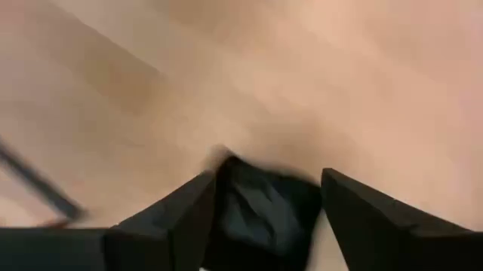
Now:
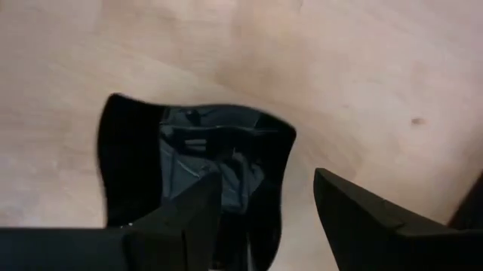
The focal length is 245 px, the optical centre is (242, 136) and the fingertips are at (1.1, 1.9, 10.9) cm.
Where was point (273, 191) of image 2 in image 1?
[305, 238]
